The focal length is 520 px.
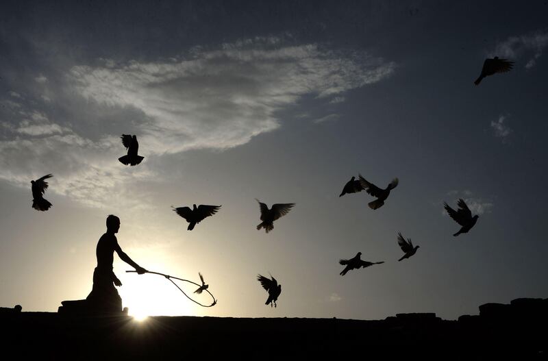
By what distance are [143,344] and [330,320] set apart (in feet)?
9.86

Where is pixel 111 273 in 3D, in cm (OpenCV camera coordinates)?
(-269, 154, 864)

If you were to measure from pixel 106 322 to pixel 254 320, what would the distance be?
7.29ft

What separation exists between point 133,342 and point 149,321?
1.45 feet

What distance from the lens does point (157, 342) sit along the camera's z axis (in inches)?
285

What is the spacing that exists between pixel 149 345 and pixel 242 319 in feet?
4.95

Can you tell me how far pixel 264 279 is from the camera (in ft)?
43.2

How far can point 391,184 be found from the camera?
14523 mm

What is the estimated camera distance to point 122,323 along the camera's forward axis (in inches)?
288

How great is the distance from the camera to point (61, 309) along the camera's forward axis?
7.42 meters

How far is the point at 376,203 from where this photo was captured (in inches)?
564

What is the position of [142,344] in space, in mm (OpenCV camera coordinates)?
(-1801, 2237, 7148)

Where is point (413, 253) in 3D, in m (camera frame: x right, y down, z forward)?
(3.94, 2.05, 14.79)

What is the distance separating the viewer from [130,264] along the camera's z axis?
9008 mm

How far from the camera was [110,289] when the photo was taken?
27.3 ft

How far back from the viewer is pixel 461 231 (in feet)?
44.9

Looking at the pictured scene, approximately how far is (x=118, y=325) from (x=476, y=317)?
6.42 metres

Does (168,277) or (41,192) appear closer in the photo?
(168,277)

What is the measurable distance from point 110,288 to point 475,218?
31.3 feet
